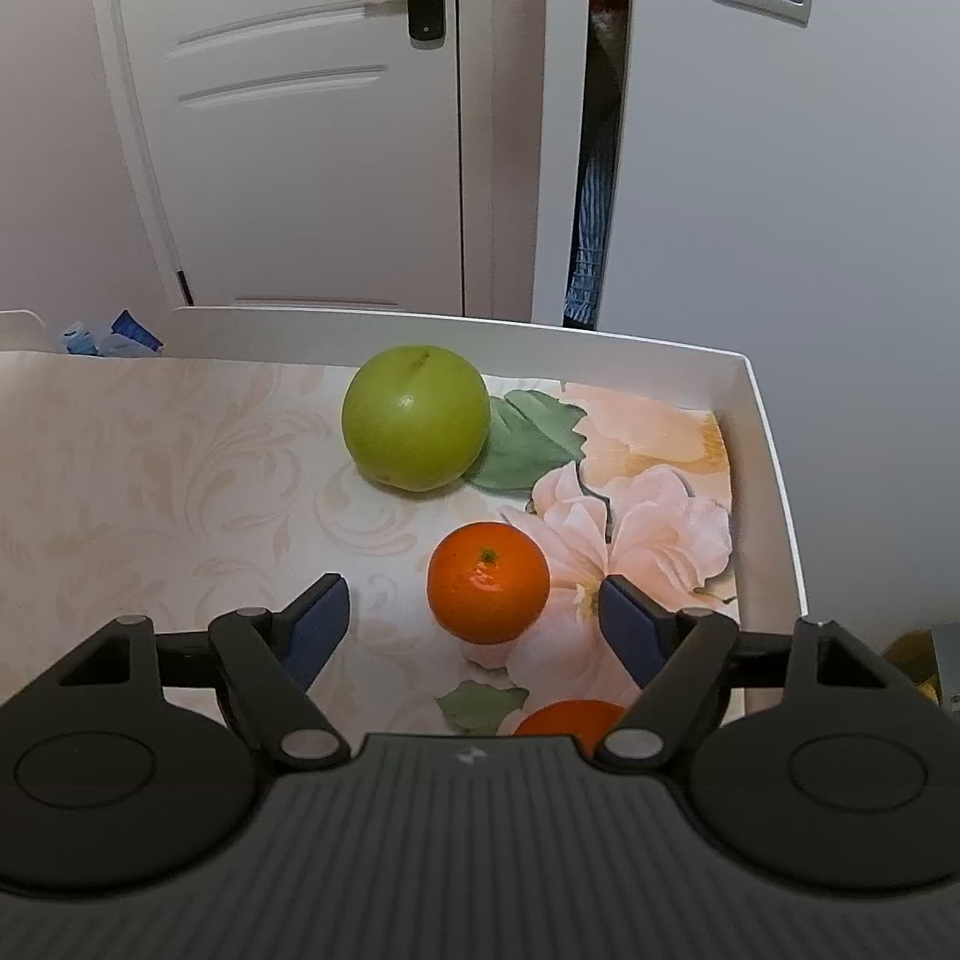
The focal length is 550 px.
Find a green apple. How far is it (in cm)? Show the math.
Position in the image: (415, 405)
Edge pixels: (341, 418), (489, 418)
Size in the image = 489 - 341 = 148 px
Real size ≈ 5.1 cm
Depth = focal length * real size / size in the image = 550 * 5.1 / 148 = 19.0 cm
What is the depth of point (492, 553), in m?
0.15
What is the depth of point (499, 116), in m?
0.88
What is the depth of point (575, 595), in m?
0.18
